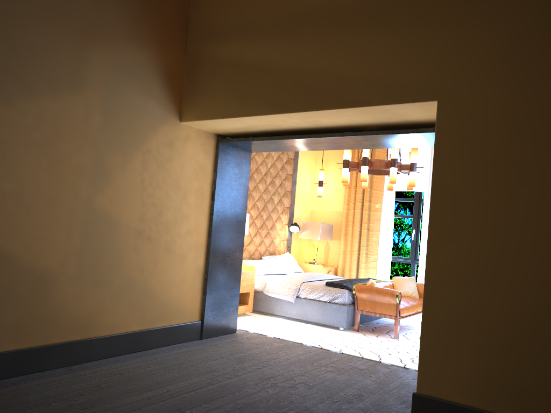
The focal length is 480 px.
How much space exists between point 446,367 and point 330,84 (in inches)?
88.7

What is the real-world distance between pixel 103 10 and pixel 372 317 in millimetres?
5077

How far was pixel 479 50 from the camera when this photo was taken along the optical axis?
317cm

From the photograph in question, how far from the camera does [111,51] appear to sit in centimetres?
400

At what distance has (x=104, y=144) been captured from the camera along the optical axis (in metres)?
3.99

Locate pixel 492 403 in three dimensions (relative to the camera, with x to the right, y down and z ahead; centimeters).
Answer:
(135, 116, 297)

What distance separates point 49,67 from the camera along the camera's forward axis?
356 centimetres

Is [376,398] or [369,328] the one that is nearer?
[376,398]

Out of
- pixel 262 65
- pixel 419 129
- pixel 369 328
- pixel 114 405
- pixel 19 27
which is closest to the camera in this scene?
pixel 114 405

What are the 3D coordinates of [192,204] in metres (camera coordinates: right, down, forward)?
(-0.85, -0.13, 4.89)

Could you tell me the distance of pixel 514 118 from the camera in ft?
9.92

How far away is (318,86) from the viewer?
3.84 meters

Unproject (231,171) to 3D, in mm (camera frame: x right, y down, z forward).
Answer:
(-494, -504, 5308)

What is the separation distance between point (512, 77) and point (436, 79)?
0.48 metres

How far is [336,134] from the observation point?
4342 millimetres

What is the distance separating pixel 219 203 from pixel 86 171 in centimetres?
161

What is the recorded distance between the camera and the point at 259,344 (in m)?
5.07

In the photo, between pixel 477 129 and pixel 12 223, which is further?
pixel 12 223

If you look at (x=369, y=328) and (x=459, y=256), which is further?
(x=369, y=328)

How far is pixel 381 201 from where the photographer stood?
8379 mm

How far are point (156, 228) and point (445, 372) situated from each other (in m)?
2.78

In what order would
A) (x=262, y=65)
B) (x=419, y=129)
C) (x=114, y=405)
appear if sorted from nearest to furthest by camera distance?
(x=114, y=405), (x=419, y=129), (x=262, y=65)

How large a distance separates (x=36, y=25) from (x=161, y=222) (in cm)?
192
